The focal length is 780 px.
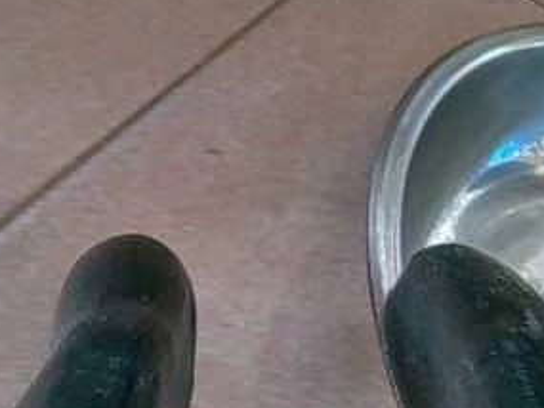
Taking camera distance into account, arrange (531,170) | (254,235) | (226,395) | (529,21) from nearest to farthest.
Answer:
(226,395) → (254,235) → (531,170) → (529,21)

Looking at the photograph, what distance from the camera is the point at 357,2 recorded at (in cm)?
21.3

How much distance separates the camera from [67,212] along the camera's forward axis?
14.7 centimetres

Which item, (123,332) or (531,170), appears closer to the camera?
(123,332)

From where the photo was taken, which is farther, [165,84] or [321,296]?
[165,84]

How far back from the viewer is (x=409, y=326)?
92 mm

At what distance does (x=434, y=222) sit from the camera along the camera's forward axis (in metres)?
0.180

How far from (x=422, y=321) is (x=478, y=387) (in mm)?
18

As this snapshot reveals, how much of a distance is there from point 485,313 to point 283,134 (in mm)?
102

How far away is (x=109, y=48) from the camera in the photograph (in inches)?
6.92

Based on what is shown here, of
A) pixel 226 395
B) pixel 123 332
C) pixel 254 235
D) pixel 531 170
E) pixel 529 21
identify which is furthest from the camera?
pixel 529 21

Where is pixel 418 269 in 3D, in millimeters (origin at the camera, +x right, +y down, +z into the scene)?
(19, 9, 99)

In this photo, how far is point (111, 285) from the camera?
91 mm

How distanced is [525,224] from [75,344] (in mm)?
142

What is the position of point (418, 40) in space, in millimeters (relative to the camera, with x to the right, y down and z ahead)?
(39, -44, 211)

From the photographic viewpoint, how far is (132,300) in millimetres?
87

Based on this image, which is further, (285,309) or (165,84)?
(165,84)

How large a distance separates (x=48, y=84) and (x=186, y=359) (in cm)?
9.3

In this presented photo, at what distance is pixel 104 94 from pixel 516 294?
11.1 centimetres

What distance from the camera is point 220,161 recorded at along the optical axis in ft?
0.542

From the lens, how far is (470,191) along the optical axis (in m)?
0.188

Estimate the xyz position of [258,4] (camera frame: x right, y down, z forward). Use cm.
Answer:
(-0.4, -5.1, 20.0)

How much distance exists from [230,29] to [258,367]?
0.090 metres
